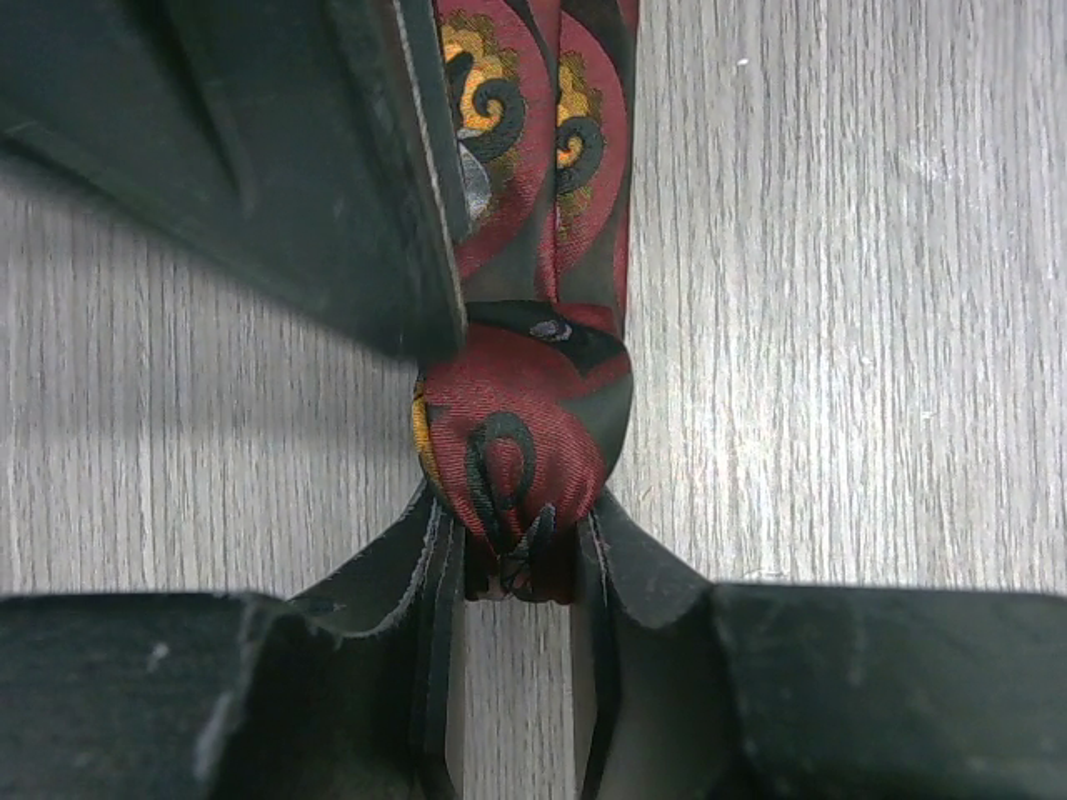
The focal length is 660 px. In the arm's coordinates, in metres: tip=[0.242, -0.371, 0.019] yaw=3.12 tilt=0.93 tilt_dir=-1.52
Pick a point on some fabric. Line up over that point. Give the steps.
Fabric: at (520, 420)
Spot straight below the gripper: (520, 483)
Gap right in the image ~ 0.005 m
Gap up in the image ~ 0.014 m
Image right, in the arm's axes = (cos(yaw), sin(yaw)) = (cos(3.12), sin(3.12)) = (-1.000, 0.022)
Image up, in the arm's axes = (-sin(yaw), cos(yaw)) = (-0.022, -1.000)
Move = gap right * image right + gap up * image up = 0.005 * (-1.000, 0.022) + 0.014 * (-0.022, -1.000) = (-0.005, -0.014) m
Goal = tip + move = (0.242, -0.371) + (-0.005, -0.014) = (0.237, -0.385) m
Distance to move = sqrt((-0.005)**2 + (-0.014)**2) = 0.015 m
Lined up to begin with (within 0.02 m)? 0.015 < 0.02, so yes
